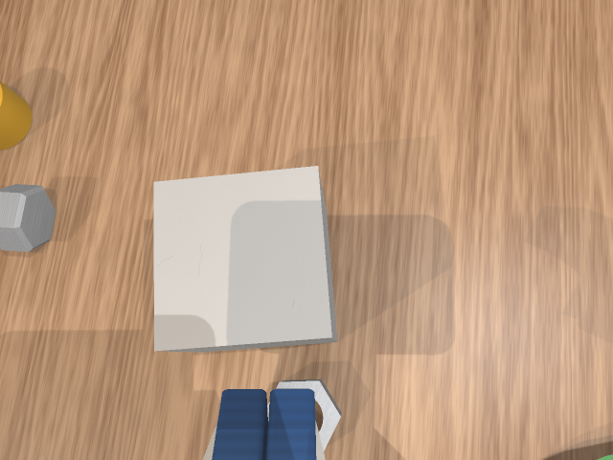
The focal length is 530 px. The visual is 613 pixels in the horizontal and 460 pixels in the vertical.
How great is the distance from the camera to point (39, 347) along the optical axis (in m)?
0.22

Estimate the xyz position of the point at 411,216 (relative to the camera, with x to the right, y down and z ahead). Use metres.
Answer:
(0.044, -0.006, 0.221)

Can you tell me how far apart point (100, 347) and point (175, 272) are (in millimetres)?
77

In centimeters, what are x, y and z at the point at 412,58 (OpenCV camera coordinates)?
(4.7, -7.7, 23.8)

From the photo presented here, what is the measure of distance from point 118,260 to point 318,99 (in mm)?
112

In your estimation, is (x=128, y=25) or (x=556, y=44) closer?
(x=556, y=44)

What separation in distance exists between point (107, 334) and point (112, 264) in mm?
29

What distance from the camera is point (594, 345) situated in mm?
203

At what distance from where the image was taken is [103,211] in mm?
234

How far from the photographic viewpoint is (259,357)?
21.3 cm

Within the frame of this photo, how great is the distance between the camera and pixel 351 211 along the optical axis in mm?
224

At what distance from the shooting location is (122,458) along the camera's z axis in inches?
8.23

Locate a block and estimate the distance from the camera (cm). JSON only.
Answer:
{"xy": [242, 262], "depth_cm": 16.7}

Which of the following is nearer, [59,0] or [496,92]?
[496,92]

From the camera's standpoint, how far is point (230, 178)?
0.17 metres

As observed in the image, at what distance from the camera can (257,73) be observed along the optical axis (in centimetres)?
24.3

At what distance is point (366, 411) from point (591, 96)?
16.2 centimetres

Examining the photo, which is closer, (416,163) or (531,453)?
(531,453)
